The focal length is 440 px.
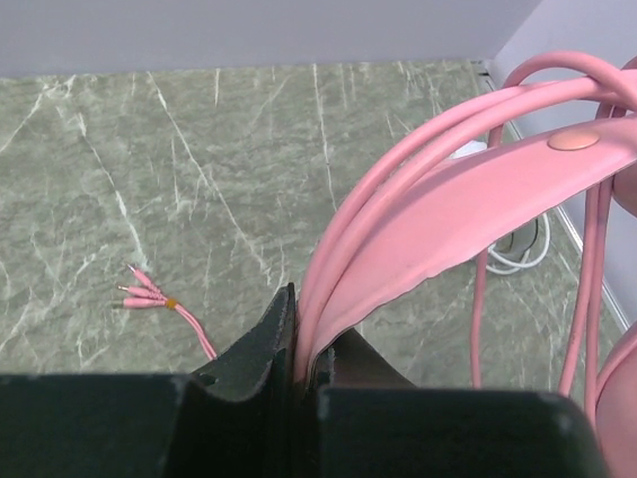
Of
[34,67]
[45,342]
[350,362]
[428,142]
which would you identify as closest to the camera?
[350,362]

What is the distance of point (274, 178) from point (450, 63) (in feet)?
1.441

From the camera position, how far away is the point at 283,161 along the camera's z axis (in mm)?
589

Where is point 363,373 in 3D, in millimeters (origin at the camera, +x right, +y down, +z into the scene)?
(8, 24, 80)

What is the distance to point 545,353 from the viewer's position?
0.598 m

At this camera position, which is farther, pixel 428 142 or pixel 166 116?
pixel 166 116

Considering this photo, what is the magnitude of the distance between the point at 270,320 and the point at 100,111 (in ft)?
1.706

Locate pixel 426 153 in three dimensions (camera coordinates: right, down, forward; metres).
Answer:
(0.026, -0.020, 0.105)

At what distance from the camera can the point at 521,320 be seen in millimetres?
608

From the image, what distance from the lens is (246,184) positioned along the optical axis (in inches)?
21.97

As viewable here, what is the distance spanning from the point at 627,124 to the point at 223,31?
55.9 centimetres

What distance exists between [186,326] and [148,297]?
0.165 feet

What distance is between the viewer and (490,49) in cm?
82.2

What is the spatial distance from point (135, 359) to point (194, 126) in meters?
0.293

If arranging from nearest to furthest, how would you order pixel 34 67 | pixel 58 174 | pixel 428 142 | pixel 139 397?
1. pixel 139 397
2. pixel 428 142
3. pixel 58 174
4. pixel 34 67

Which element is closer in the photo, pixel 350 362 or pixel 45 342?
pixel 350 362

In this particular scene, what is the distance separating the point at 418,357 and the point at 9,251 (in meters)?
0.458

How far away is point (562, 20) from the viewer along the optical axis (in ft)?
2.362

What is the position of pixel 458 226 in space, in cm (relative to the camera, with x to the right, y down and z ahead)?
(3.0, -0.3, 9.5)

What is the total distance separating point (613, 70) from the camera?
0.099 meters

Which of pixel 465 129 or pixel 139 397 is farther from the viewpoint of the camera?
pixel 465 129

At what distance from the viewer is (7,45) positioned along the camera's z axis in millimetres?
486

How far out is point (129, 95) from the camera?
1.826ft
